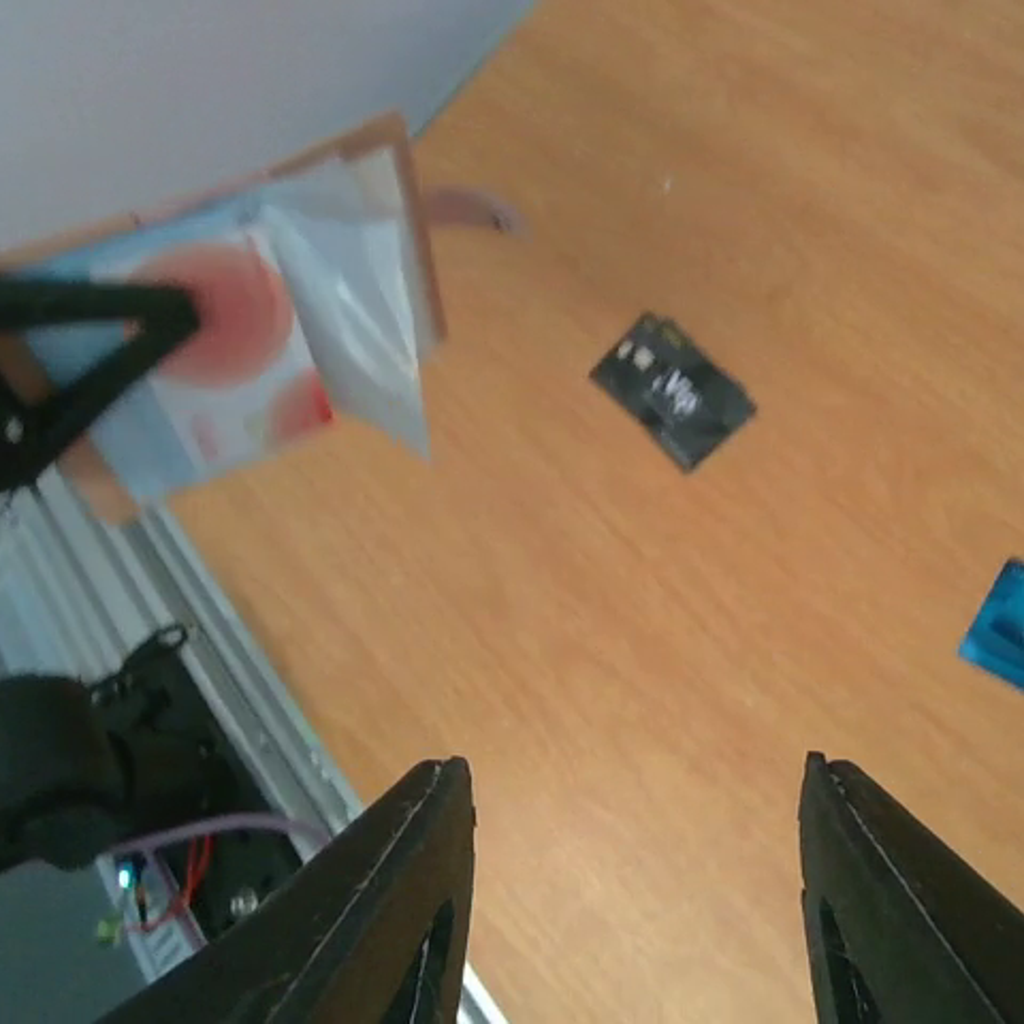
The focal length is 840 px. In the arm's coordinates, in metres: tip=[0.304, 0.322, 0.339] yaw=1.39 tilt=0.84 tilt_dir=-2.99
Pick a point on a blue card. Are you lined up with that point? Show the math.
Blue card: at (999, 645)
Where the gripper would land if lowered straight down: (879, 796)
Gap right in the picture: about 0.059 m
Gap up in the picture: about 0.065 m
Picture right, in the arm's axes = (cos(yaw), sin(yaw)) = (cos(1.39), sin(1.39)) = (0.180, 0.984)
Picture up, in the arm's axes = (-sin(yaw), cos(yaw)) = (-0.984, 0.180)
Move = gap right * picture right + gap up * picture up = 0.059 * (0.180, 0.984) + 0.065 * (-0.984, 0.180) = (-0.053, 0.070) m
Goal = tip + move = (0.304, 0.322) + (-0.053, 0.070) = (0.251, 0.392) m
Length of the move = sqrt((-0.053)^2 + 0.070^2) = 0.088 m
Lined up (within 0.02 m)? 0.088 >= 0.02, so no
